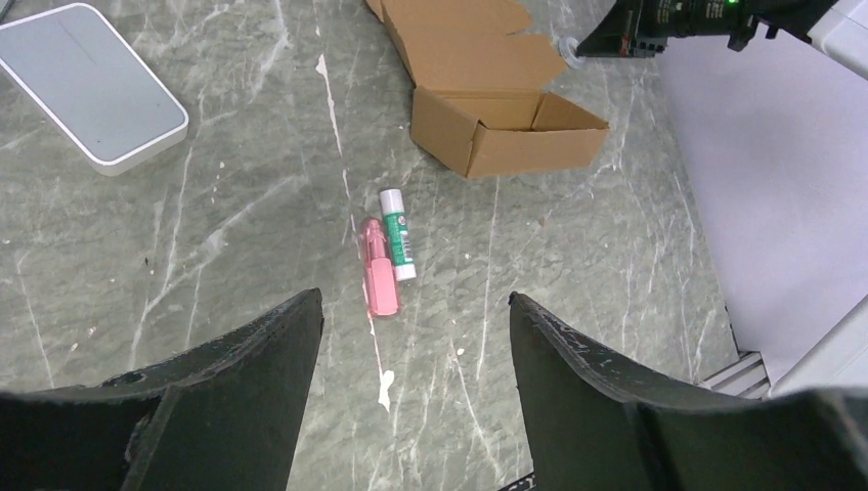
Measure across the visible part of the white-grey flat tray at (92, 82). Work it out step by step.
Physical size ≈ 7.2 cm
Opposite edges: (50, 119), (130, 48)
Size in pixels = √((130 - 50)² + (119 - 48)²) = 107 px
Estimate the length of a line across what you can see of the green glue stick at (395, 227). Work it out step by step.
Physical size ≈ 8.2 cm
Opposite edges: (389, 189), (405, 279)
Size in pixels = √((405 - 389)² + (279 - 189)²) = 91 px
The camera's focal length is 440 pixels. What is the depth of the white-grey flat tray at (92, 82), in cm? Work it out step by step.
Depth = focal length · physical size / size in pixels = 440 · 7.2 / 107 = 29.6 cm
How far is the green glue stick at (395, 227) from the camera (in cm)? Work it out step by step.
Depth = focal length · physical size / size in pixels = 440 · 8.2 / 91 = 39.6 cm
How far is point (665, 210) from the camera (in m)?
0.664
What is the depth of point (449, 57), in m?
0.461
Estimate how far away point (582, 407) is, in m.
0.076
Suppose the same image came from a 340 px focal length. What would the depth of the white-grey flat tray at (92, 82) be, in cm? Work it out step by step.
Depth = focal length · physical size / size in pixels = 340 · 7.2 / 107 = 22.9 cm
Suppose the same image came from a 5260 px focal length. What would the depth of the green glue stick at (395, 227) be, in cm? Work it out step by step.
Depth = focal length · physical size / size in pixels = 5260 · 8.2 / 91 = 474.0 cm
